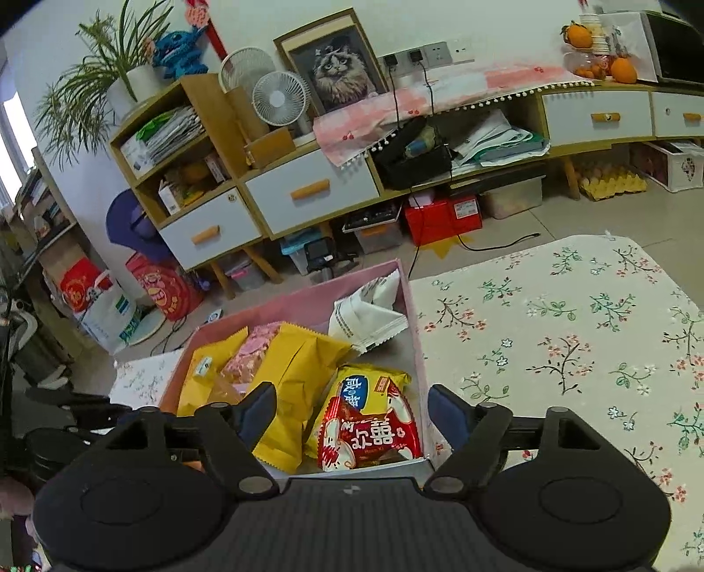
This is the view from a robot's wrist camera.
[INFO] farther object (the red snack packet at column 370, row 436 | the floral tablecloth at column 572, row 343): The floral tablecloth.
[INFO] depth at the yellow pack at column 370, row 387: 0.225 m.
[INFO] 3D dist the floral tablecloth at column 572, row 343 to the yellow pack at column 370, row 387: 0.160 m.
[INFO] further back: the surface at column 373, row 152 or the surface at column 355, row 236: The surface at column 355, row 236.
